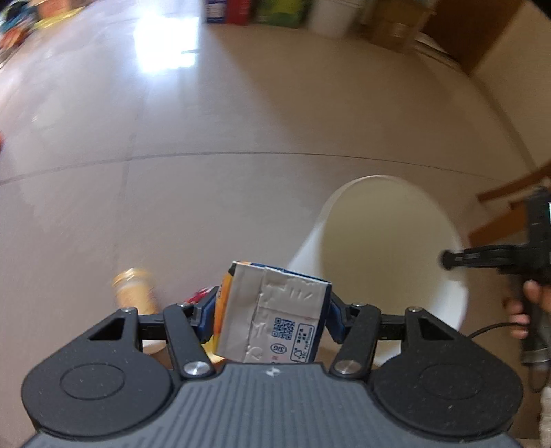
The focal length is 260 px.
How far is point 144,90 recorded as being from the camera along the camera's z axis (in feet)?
2.04

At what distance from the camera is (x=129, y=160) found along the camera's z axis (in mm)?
532

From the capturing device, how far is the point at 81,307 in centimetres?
39.4

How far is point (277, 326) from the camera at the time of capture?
12.2 cm

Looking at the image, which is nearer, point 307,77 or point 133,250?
point 133,250

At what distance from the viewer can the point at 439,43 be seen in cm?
135.9

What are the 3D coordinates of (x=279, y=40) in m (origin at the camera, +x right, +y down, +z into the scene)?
(0.026, -0.798, 0.849)

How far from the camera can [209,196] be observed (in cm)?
53.7

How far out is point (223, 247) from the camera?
0.50 m

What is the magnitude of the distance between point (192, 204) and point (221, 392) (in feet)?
1.66

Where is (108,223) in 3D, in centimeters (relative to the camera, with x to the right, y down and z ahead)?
(-35.5, -1.9, 46.8)

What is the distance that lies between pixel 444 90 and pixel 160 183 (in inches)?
58.60

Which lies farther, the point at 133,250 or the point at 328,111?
the point at 328,111

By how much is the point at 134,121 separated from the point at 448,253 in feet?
2.50

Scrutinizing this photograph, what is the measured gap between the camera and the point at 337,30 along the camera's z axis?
0.93 metres

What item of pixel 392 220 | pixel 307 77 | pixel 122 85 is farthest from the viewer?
pixel 307 77

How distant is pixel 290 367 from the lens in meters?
0.06

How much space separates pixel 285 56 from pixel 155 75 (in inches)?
18.93

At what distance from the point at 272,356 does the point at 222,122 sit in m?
0.63

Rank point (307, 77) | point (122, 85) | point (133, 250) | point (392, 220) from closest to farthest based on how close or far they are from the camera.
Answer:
point (392, 220) → point (133, 250) → point (122, 85) → point (307, 77)

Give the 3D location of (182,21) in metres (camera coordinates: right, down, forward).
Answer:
(-0.421, -0.976, 0.824)

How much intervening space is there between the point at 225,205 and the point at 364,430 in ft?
1.71

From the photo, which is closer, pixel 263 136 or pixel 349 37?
pixel 263 136
